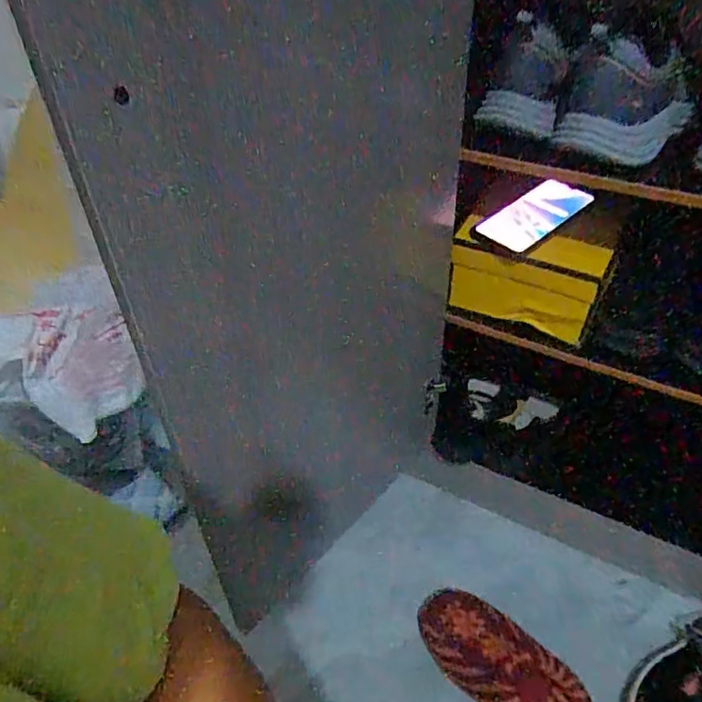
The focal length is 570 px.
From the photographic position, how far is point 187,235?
48.1cm

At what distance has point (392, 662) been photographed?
721 millimetres

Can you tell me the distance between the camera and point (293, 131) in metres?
0.353

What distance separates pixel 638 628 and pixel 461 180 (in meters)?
0.599

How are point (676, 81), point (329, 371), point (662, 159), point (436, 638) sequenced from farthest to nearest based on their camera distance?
1. point (329, 371)
2. point (436, 638)
3. point (662, 159)
4. point (676, 81)

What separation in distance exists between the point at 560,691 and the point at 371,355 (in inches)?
17.88

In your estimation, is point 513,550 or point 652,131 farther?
point 513,550

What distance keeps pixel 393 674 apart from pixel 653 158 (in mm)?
662

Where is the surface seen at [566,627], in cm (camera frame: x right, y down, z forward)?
(27.9, 35.8, 74.1)

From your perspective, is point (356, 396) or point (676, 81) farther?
point (356, 396)

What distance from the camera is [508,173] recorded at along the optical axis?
62.4 centimetres

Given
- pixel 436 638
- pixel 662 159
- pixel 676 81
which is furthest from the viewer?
pixel 436 638

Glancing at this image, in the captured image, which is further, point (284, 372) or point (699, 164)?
point (284, 372)

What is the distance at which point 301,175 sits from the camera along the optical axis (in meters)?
0.425

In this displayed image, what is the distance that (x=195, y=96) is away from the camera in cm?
28.8

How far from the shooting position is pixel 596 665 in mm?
696

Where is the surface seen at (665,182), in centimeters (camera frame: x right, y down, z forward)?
(32.2, -17.3, 58.6)

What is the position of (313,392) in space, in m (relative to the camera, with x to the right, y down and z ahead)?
(-0.051, 0.058, 0.790)

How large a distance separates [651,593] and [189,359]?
0.666m

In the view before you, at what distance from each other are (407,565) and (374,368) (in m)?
0.291

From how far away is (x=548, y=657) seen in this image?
2.100ft

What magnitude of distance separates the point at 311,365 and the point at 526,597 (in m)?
0.432

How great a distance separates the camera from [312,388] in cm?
78.7
